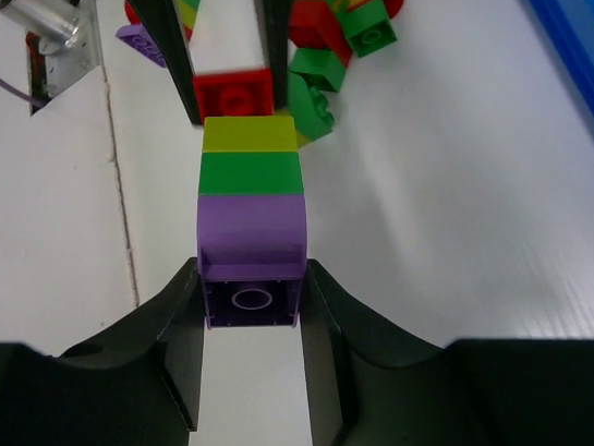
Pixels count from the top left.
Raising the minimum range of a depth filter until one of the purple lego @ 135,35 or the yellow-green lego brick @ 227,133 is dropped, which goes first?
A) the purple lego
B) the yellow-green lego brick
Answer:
B)
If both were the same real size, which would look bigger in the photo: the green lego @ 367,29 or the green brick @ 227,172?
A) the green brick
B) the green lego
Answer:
A)
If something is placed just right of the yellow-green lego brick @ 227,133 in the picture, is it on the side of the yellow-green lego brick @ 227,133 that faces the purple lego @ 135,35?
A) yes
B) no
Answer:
B)
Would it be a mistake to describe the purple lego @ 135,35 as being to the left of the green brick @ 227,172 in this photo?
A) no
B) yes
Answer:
A)
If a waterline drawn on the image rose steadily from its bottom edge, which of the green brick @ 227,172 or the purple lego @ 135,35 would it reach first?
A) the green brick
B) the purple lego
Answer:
A)
